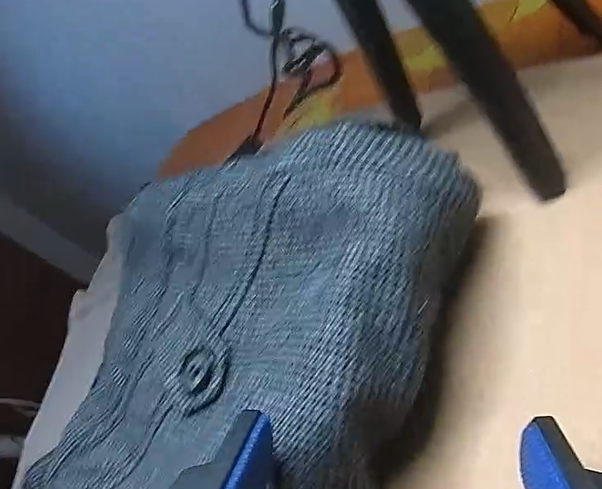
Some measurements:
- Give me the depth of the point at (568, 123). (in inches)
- 7.5in.
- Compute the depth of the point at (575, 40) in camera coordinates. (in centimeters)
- The camera is 21.2cm from the point at (575, 40).
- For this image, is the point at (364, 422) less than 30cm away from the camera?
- Yes.
